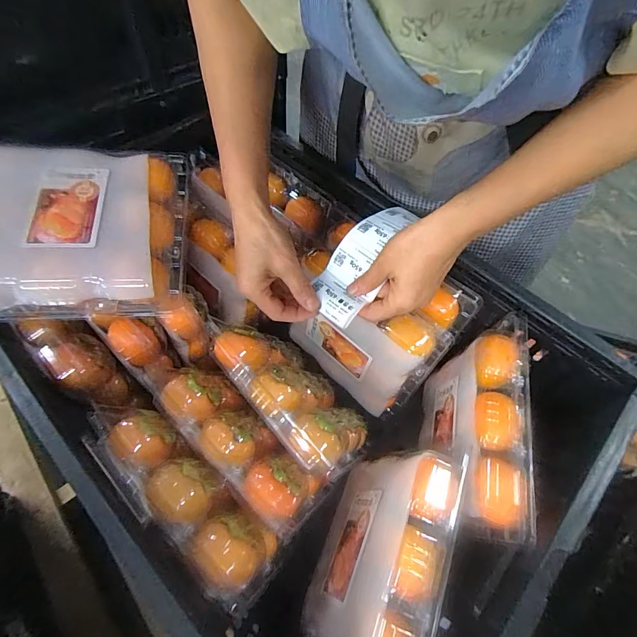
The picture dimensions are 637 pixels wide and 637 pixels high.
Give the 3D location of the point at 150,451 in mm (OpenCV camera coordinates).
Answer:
(-150, 119, 332)

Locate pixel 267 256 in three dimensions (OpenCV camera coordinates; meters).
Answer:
(-0.047, -0.057, 0.343)

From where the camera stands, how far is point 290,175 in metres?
0.479

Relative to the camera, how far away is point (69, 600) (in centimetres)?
71.2

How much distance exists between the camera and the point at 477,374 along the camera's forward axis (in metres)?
0.375

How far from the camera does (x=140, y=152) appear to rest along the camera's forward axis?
0.406 meters

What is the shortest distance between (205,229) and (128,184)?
0.093 meters

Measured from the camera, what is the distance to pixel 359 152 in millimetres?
408

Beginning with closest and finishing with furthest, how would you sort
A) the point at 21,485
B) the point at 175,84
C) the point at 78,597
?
the point at 175,84 → the point at 78,597 → the point at 21,485

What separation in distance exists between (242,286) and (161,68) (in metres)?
0.317

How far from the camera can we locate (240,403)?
43.8 centimetres

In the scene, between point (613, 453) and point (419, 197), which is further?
point (419, 197)

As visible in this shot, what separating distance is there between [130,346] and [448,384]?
34.6cm

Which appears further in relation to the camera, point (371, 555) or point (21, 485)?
point (21, 485)

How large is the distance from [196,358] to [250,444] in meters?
0.150

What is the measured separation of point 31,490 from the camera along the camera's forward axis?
33.37 inches

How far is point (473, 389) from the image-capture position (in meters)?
0.376

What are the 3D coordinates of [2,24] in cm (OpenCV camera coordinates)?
(-29.8, -27.7, 35.1)

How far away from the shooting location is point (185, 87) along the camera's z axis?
48.1cm

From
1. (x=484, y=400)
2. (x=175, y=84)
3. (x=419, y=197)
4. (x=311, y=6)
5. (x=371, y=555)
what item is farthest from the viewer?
(x=175, y=84)

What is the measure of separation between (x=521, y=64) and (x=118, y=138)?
456mm

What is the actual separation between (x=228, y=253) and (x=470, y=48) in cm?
30.9
